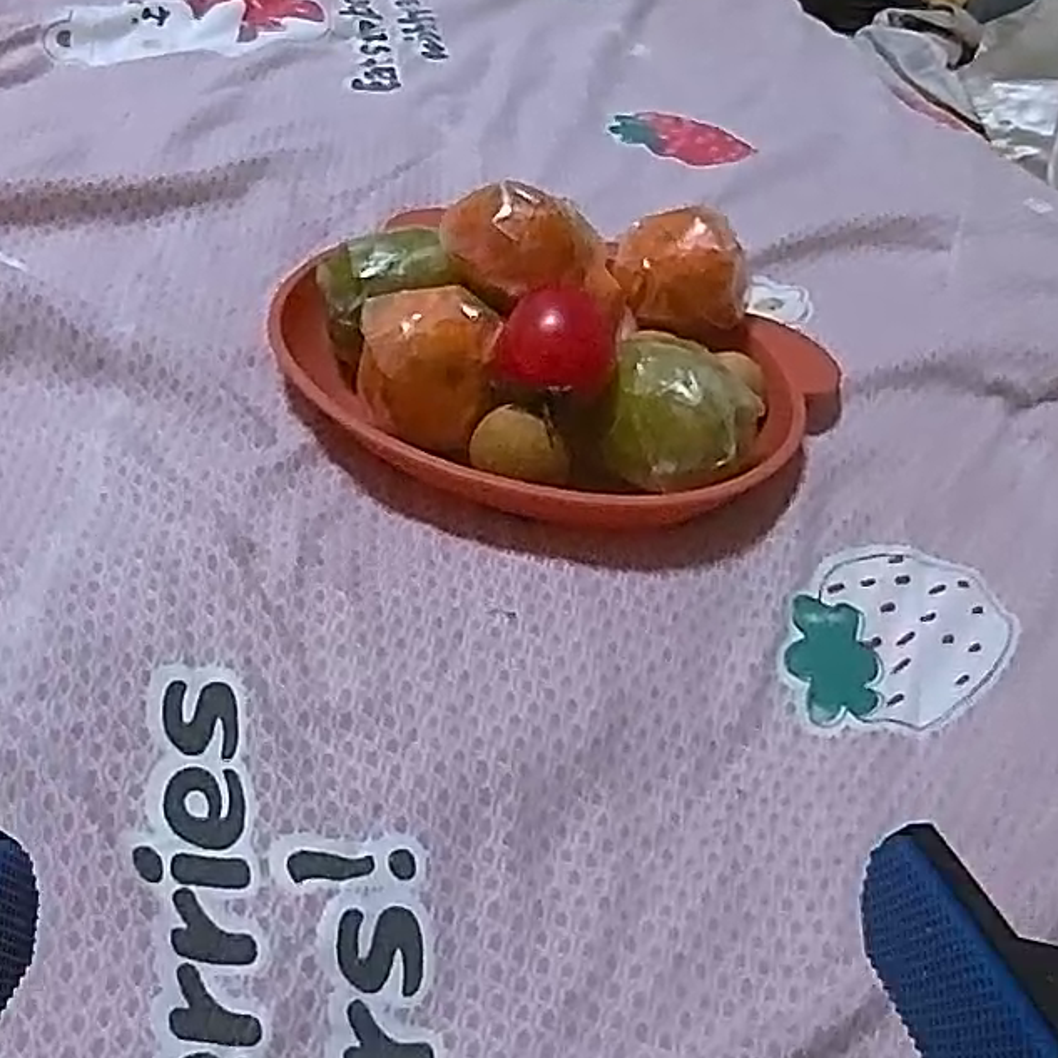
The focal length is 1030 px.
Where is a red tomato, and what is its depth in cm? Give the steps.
Position in the image: (560, 341)
Edge pixels: (502, 328), (616, 347)
Size in the image = sqrt((616 - 502)^2 + (347 - 328)^2) = 116 px
Real size: about 2.9 cm
Depth = focal length * real size / size in the image = 1030 * 2.9 / 116 = 25.8 cm
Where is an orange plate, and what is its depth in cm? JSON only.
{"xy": [801, 380], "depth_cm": 28.8}
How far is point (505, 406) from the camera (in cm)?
26.0
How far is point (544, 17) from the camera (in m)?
0.558
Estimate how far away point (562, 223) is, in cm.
25.8
